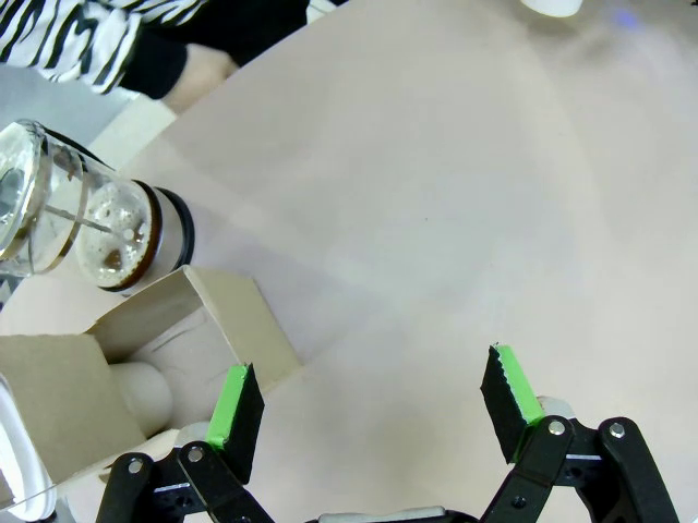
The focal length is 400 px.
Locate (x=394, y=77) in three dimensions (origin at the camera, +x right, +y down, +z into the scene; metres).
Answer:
(0.039, -0.162, 0.310)

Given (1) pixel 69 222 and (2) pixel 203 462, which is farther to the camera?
(1) pixel 69 222

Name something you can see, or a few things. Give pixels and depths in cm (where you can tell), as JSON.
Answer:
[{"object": "clear glass pitcher", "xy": [93, 223]}, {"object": "tan carrier", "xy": [224, 320], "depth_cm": 21.5}, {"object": "small white cup", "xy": [143, 396], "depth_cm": 27.3}]

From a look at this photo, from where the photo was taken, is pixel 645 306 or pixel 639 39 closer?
pixel 645 306

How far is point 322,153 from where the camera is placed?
31.1cm

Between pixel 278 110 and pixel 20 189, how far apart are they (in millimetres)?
224

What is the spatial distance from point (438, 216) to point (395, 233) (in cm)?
3.5

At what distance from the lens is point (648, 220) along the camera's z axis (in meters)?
0.258

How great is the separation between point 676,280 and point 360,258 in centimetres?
26.7

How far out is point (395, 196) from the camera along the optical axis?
296mm

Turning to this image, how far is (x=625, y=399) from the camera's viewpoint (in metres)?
0.243

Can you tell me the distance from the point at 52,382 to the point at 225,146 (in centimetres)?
24.0

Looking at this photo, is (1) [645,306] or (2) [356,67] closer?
(1) [645,306]

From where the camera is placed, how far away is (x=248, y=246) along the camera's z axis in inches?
12.22

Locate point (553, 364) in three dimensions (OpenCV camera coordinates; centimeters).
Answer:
(15.1, 7.2, 25.9)

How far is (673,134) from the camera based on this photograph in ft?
0.854

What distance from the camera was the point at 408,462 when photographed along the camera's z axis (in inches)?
10.50

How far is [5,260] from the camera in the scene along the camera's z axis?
0.160 meters
